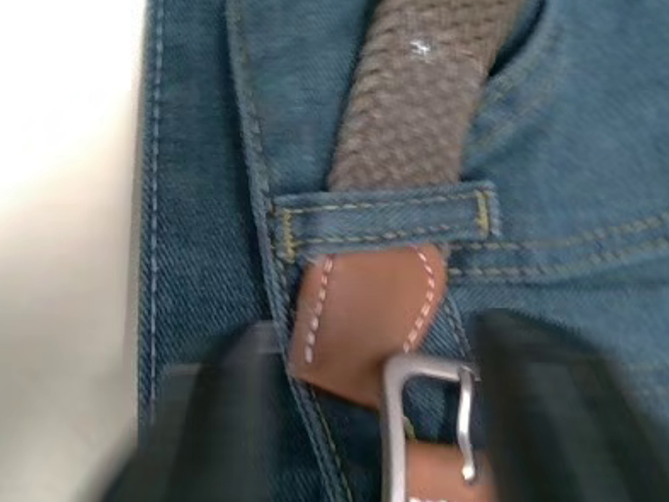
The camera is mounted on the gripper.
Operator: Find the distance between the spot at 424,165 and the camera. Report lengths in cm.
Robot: 14.2
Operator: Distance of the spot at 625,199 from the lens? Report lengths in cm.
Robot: 16.6
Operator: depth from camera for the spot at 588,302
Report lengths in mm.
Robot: 155
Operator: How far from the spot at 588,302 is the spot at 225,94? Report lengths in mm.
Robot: 95
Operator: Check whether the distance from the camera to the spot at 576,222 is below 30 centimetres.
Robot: Yes
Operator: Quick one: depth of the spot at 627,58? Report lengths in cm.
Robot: 18.0
